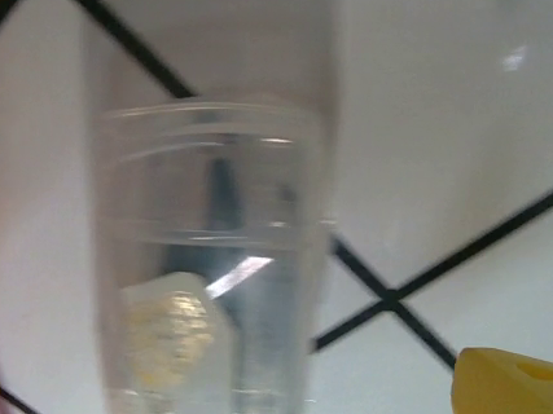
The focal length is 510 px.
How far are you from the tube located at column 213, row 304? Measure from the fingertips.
0.018 m

